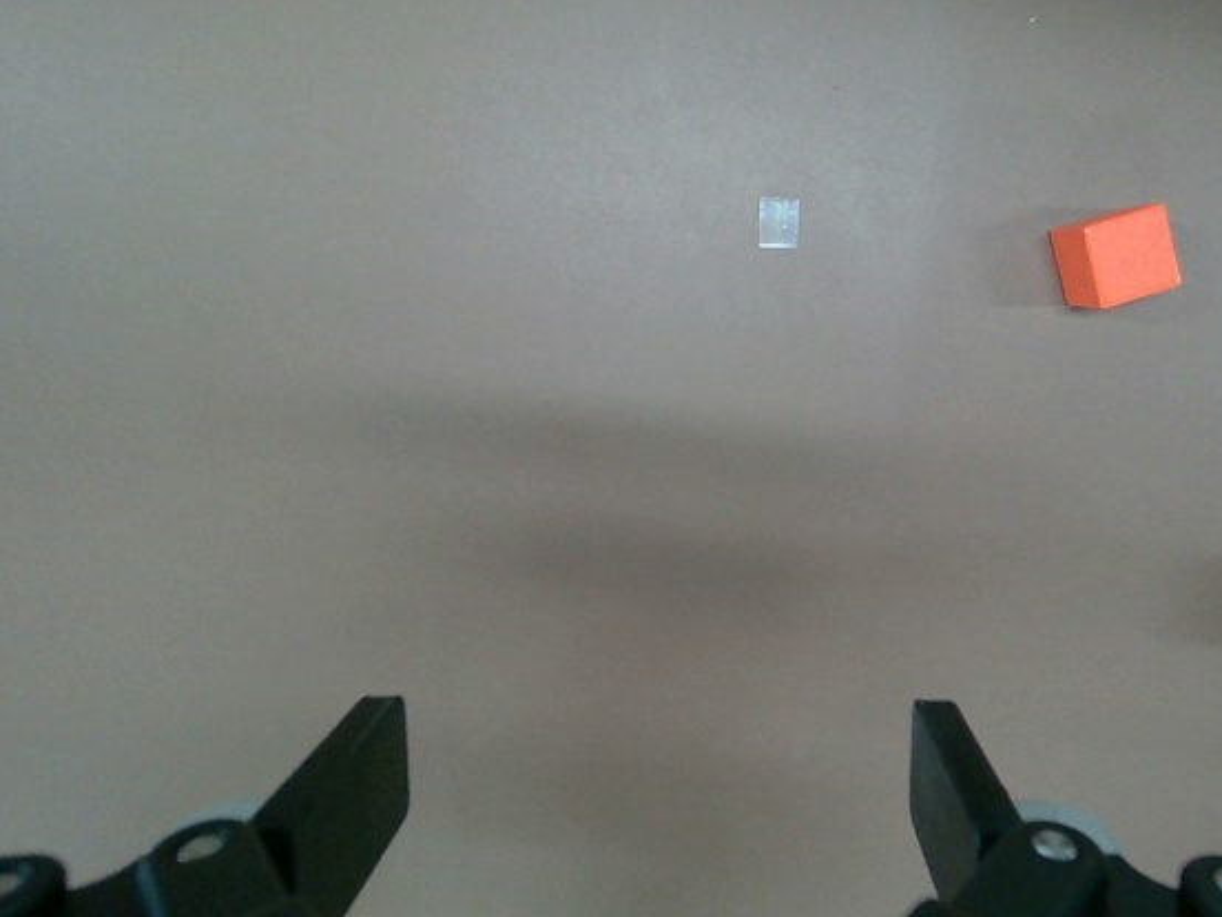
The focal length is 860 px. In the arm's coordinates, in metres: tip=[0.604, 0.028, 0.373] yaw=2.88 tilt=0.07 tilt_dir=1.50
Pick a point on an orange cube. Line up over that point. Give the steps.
Orange cube: pixel (1119, 258)
Where the gripper would land: (690, 398)
Offset right in the image ≈ 0.246 m
Offset up in the image ≈ 0.081 m
Image right, in the arm's axes = (cos(yaw), sin(yaw)) = (cos(2.88), sin(2.88)) = (-0.966, 0.259)
Image up, in the arm's axes = (-sin(yaw), cos(yaw)) = (-0.259, -0.966)
Move = offset right × image right + offset up × image up = 0.246 × (-0.966, 0.259) + 0.081 × (-0.259, -0.966) = (-0.259, -0.015) m
Goal = tip + move = (0.604, 0.028) + (-0.259, -0.015) = (0.345, 0.013) m
Distance to move = √((-0.259)² + (-0.015)²) = 0.259 m
Lined up before moving (within 0.02 m)? 0.259 ≥ 0.02, so no
